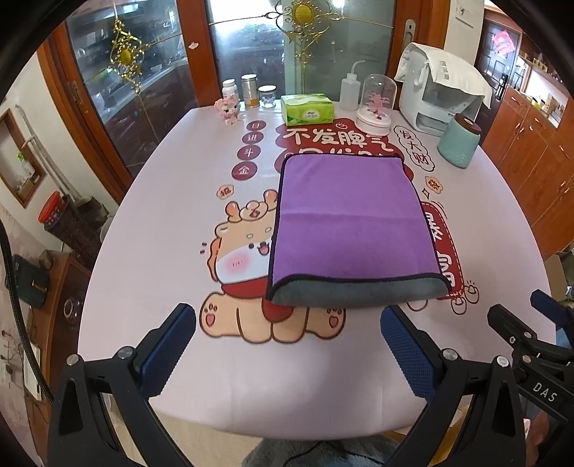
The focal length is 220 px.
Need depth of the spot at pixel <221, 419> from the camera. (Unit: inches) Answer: Maybe 8.6 inches.
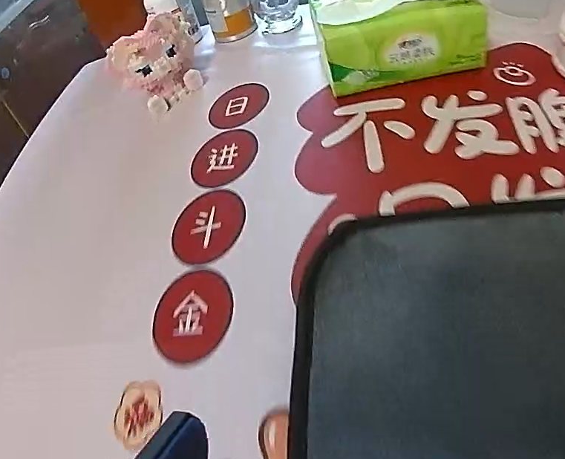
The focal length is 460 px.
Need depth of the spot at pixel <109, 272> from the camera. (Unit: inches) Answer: Maybe 12.6 inches.
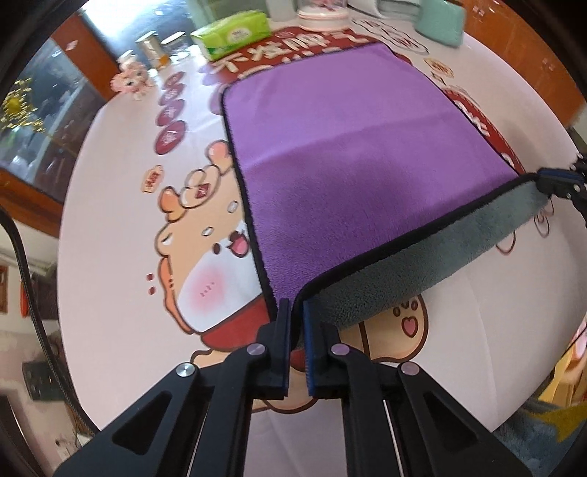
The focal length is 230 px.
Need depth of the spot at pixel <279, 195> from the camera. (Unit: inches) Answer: Maybe 7.4 inches.
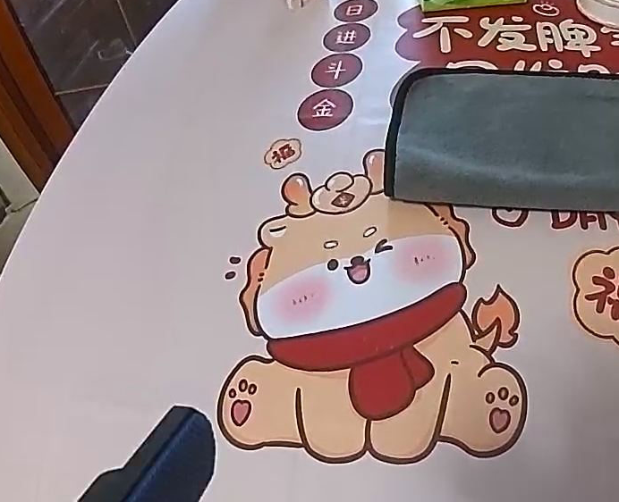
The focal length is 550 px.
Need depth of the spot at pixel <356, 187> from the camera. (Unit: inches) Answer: Maybe 18.5 inches.
